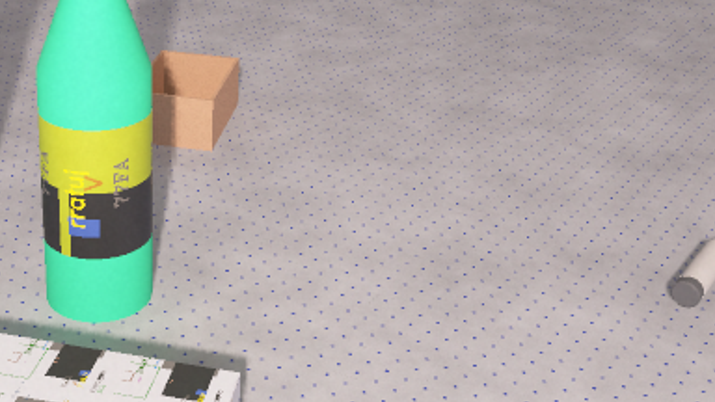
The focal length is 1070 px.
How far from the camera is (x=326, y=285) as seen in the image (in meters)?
0.63

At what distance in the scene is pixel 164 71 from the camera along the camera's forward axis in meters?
0.85

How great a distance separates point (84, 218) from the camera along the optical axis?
1.798 ft

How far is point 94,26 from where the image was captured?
0.51 metres

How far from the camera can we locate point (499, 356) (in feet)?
1.93

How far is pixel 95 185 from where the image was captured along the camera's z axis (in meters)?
0.54

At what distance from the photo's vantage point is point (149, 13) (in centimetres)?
104.4
